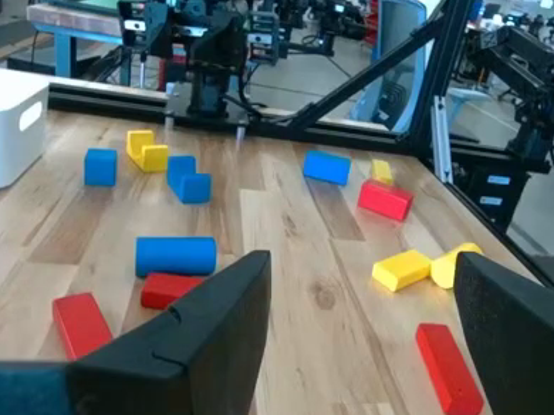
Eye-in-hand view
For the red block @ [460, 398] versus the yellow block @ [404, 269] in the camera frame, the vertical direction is down.
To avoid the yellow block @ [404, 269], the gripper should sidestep left.
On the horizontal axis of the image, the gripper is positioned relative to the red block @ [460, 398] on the left.
